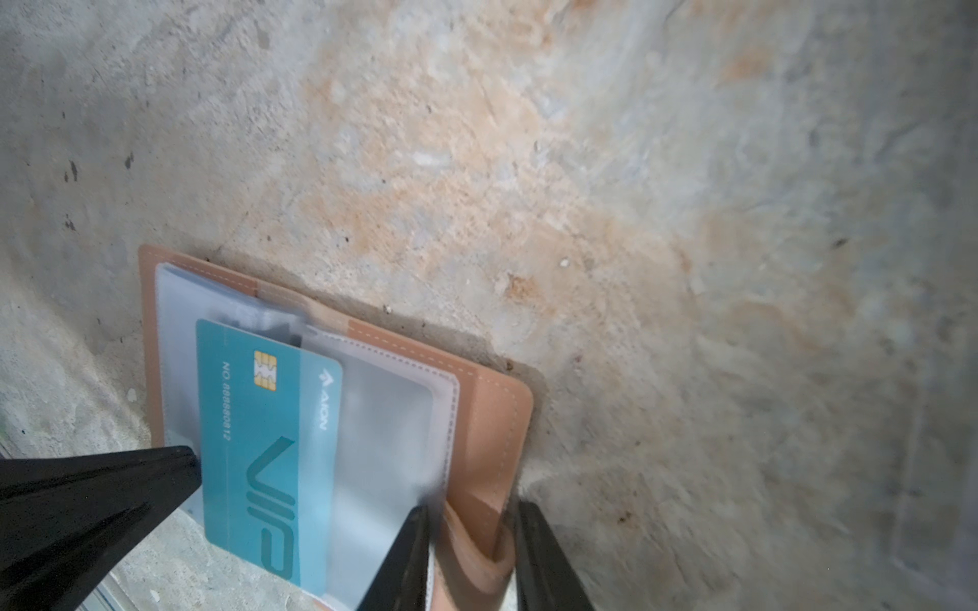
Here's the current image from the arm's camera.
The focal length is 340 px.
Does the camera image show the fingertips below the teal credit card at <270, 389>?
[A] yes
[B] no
[A]
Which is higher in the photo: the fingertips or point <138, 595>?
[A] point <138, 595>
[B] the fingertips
[B]
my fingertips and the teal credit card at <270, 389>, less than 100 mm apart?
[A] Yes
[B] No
[A]
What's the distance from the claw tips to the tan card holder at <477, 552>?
9 mm
